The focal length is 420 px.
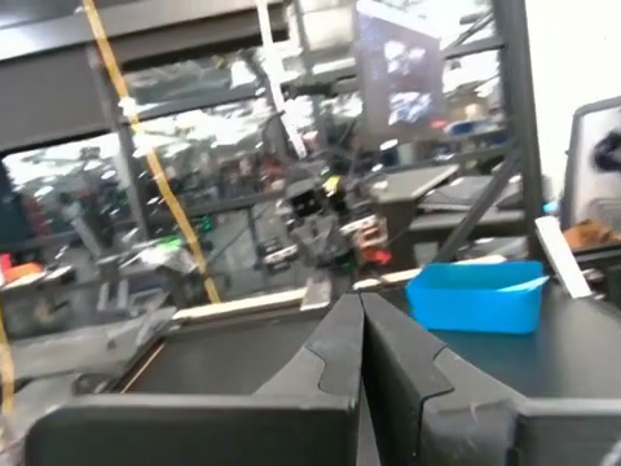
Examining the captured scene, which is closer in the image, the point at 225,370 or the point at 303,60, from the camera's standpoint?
the point at 225,370

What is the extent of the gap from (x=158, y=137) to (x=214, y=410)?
3980 mm

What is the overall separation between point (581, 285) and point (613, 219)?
0.781 meters

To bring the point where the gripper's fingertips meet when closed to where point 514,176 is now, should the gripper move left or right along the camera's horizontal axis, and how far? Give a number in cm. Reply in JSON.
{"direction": "right", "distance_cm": 34.5}

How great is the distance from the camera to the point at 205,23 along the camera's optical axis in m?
3.155

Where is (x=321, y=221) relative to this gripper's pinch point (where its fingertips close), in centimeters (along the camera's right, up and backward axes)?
(0.4, 3.6, -49.4)

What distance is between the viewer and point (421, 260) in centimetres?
107.9

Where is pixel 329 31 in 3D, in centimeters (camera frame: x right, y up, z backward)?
(12.4, 132.0, -274.9)

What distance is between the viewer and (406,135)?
48.57 inches

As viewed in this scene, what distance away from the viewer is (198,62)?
3.525 meters

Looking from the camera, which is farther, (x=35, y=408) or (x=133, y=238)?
(x=133, y=238)

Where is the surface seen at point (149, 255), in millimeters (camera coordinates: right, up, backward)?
(-912, -128, -2385)

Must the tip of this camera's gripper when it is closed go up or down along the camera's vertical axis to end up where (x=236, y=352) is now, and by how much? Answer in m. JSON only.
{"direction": "down", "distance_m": 0.178}

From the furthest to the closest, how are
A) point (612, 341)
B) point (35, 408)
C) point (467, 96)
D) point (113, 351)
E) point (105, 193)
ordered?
1. point (105, 193)
2. point (113, 351)
3. point (467, 96)
4. point (35, 408)
5. point (612, 341)

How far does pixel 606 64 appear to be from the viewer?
1.699 meters

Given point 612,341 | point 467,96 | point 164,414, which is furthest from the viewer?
point 467,96

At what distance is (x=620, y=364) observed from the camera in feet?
1.509

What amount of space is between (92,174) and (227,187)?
1.155m

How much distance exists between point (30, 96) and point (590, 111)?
3.873 metres

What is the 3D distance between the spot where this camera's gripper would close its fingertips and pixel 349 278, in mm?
677

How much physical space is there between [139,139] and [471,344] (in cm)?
364.4

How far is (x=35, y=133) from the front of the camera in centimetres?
349.4

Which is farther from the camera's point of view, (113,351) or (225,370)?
(113,351)

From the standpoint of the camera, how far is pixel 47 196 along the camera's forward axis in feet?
12.014

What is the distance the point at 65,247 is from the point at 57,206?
0.369 meters

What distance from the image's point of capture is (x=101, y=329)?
377.4cm

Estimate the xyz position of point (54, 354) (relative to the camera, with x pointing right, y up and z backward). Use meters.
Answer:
(-2.098, -0.994, -3.439)
